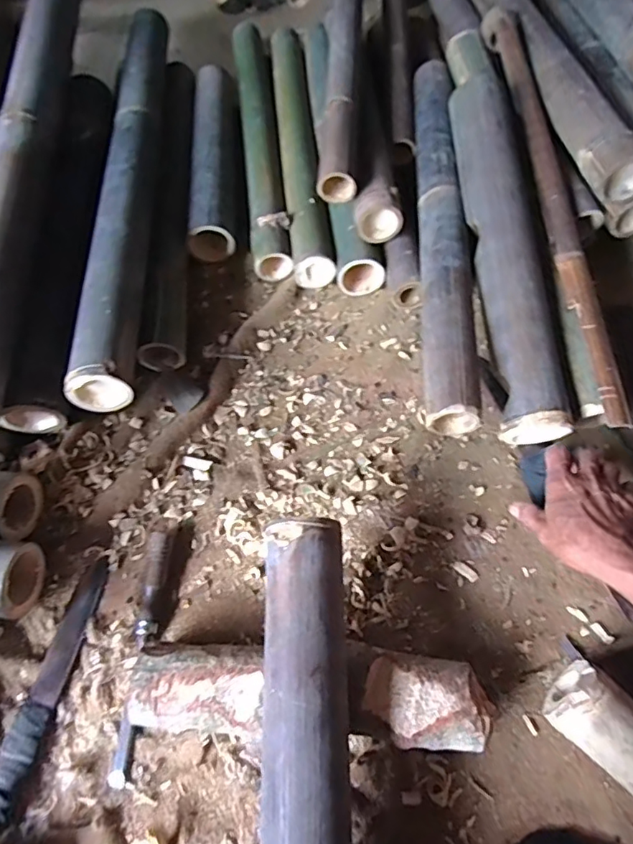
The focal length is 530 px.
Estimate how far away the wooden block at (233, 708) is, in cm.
50.7
